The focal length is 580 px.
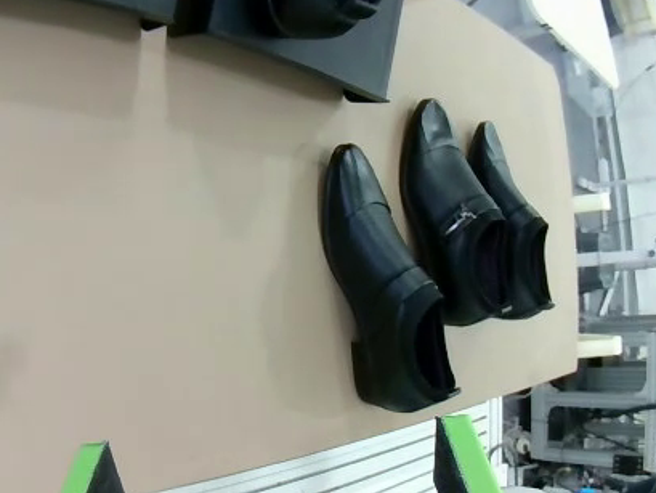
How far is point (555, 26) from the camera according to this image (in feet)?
3.73

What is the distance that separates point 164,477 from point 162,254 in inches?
7.13

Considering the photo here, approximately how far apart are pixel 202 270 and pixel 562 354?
761 millimetres

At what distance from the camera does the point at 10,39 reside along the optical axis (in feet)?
1.21

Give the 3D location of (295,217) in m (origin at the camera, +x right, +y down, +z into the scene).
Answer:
(-0.030, -0.028, 0.556)

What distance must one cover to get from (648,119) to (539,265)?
3795 millimetres

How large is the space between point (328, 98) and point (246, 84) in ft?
0.35

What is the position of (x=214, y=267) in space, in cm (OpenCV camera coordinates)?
(-9.6, 1.7, 48.5)

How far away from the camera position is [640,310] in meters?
4.02

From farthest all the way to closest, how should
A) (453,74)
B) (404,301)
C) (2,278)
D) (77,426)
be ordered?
(453,74), (404,301), (77,426), (2,278)

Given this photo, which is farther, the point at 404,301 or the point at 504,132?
the point at 504,132

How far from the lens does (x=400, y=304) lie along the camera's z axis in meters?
0.53

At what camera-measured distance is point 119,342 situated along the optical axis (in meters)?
0.42

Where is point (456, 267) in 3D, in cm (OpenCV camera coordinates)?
(14.2, 2.2, 63.7)

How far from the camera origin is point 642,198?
3.88 m

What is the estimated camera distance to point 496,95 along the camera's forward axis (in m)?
0.88

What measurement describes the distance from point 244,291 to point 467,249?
263 millimetres

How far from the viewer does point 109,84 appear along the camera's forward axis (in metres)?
0.43

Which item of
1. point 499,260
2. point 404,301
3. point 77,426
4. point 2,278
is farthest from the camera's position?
point 499,260

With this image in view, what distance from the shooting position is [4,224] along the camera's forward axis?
0.36 metres

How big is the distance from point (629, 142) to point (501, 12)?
5.909 feet

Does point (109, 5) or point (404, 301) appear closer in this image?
point (109, 5)
